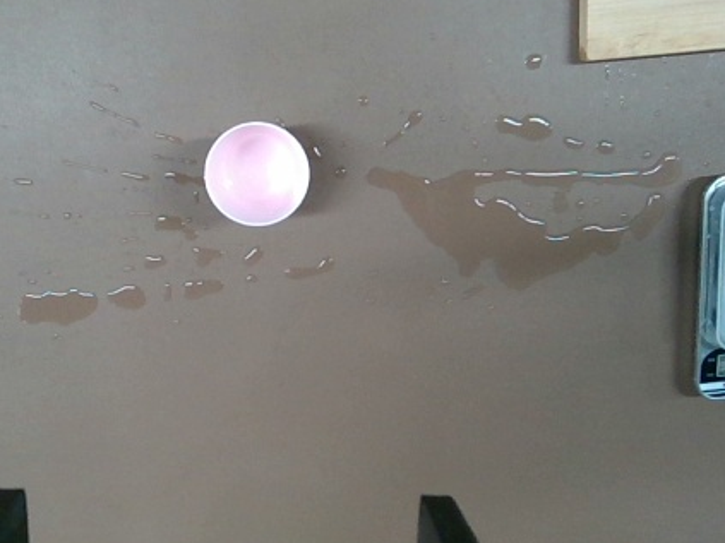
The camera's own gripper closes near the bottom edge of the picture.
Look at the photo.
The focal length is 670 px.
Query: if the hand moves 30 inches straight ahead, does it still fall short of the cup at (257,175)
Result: No
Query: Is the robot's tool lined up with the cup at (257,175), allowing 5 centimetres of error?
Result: No
